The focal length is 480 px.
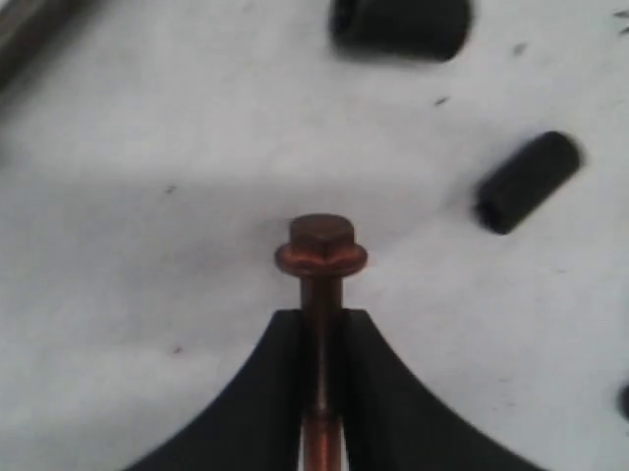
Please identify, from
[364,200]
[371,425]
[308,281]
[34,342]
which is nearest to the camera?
[371,425]

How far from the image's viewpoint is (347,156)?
0.153 meters

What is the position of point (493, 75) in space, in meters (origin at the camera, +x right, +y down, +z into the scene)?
(0.062, -0.048, 0.170)

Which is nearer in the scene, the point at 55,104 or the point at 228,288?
the point at 55,104

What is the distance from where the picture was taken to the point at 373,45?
0.133 metres

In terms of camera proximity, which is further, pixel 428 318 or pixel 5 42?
pixel 428 318

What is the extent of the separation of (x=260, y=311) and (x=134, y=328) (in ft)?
0.121

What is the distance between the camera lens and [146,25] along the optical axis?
0.122 meters

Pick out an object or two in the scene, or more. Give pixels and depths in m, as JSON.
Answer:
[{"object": "copper-coloured bolt", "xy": [321, 245], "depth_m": 0.098}]

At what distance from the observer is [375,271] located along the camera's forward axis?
167 mm

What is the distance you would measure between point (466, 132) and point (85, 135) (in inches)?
4.75

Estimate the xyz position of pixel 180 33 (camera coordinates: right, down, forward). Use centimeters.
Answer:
(-3.5, -4.6, 12.5)

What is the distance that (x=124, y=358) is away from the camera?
13.7cm

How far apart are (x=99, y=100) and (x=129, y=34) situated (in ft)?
0.058

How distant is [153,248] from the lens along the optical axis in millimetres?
134

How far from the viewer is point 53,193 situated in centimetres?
12.1

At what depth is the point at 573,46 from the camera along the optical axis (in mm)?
182

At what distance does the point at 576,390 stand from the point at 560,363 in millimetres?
20
